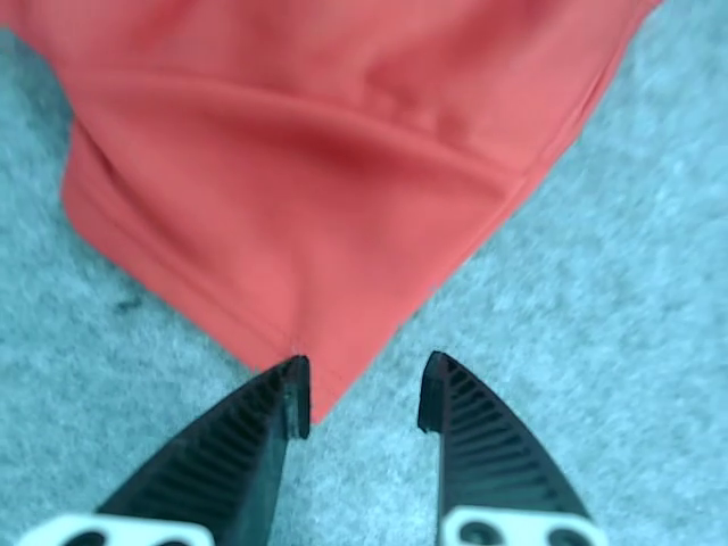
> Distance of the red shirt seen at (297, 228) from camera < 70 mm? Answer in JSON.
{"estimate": false}
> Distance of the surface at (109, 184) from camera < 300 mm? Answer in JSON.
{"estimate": true}
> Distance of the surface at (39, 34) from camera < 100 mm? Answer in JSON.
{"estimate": false}
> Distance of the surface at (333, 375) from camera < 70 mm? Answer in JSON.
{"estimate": false}
